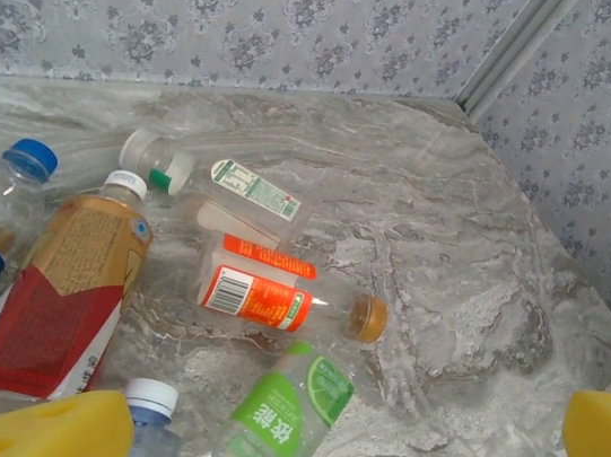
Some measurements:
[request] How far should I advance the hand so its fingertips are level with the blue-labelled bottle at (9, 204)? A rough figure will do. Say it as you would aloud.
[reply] ten inches
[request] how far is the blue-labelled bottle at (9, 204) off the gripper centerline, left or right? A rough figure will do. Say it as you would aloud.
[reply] ten inches left
